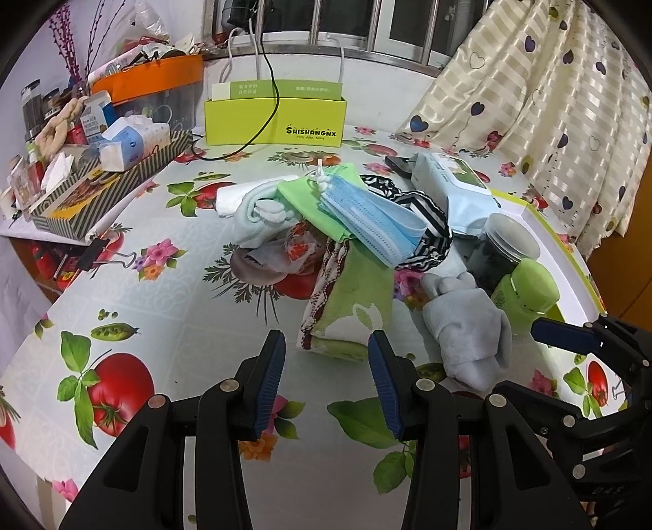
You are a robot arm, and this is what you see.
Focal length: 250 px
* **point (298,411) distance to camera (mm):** 136
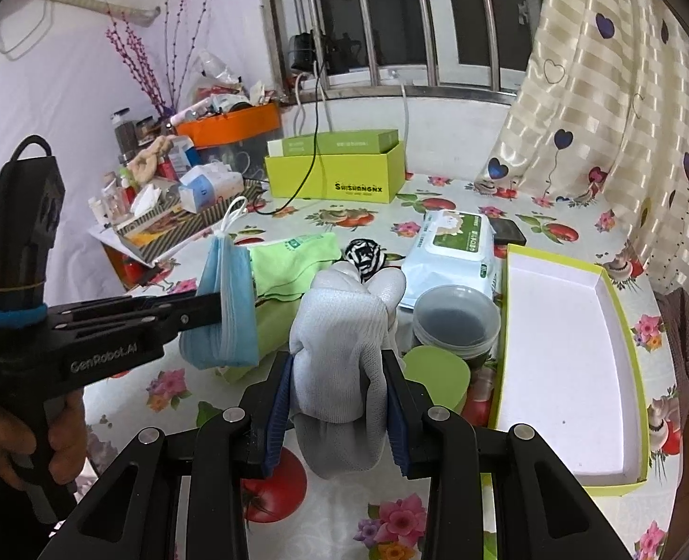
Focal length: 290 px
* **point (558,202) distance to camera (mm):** 495
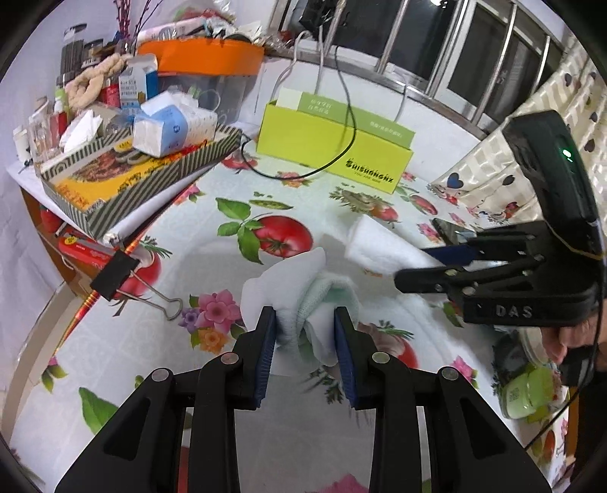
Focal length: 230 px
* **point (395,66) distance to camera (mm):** 460
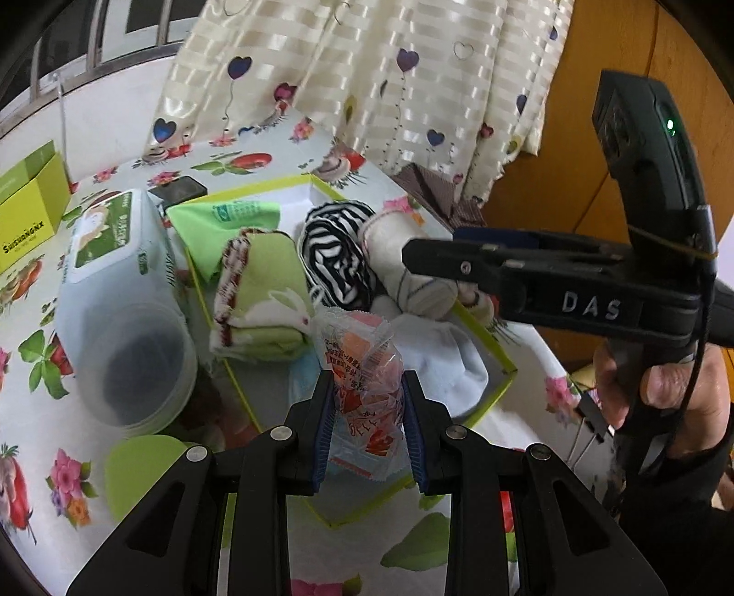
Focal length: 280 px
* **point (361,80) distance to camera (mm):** 431
